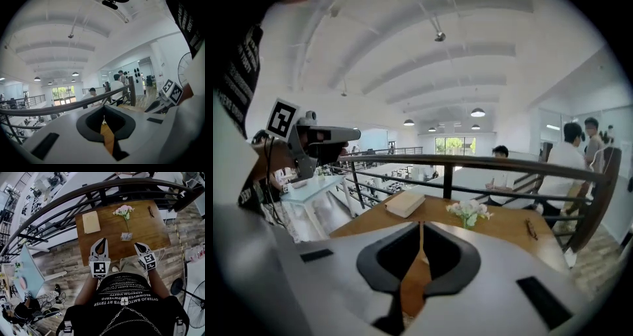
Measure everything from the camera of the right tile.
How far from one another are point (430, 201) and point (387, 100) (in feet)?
18.05

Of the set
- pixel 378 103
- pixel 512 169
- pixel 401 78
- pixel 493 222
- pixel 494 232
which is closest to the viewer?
pixel 494 232

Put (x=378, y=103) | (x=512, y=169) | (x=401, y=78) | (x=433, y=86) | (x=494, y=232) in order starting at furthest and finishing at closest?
(x=378, y=103), (x=433, y=86), (x=401, y=78), (x=512, y=169), (x=494, y=232)

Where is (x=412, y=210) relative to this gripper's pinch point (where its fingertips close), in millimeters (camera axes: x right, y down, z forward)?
(-50, 161, 407)

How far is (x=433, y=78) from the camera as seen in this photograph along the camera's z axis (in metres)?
2.86

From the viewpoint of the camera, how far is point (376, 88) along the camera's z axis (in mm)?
3138

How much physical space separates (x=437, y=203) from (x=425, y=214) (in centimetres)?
12.3

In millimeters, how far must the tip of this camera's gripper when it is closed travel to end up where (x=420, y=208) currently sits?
484

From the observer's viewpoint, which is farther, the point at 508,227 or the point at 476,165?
the point at 476,165

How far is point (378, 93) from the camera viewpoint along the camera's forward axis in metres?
3.54

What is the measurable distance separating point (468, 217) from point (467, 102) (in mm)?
5349

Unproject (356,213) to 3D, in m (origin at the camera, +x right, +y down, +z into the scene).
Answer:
(-1.071, 0.700, 1.375)

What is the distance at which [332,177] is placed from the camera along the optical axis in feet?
3.87

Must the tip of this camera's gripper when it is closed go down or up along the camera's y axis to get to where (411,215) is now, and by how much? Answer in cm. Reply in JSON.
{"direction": "down", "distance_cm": 18.6}

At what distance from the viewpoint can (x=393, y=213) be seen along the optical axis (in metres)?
0.52

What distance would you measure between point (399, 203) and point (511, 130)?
172.29 inches

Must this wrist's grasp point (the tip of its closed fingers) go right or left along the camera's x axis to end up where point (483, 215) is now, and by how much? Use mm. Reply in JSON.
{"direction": "right", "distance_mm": 310}

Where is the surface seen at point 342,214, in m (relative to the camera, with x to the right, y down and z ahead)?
(-1.499, 0.815, 1.473)

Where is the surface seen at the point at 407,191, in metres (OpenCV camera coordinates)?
(-0.105, 0.148, 0.676)

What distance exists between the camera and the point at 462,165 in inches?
23.68

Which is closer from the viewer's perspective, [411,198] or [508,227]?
[508,227]

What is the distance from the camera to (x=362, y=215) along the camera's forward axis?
0.49 meters

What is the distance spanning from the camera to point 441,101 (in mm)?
4348

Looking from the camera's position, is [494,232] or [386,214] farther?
[386,214]

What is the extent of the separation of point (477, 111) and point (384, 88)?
12.224ft

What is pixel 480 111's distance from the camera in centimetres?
281.1

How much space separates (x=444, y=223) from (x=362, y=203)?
1502 mm
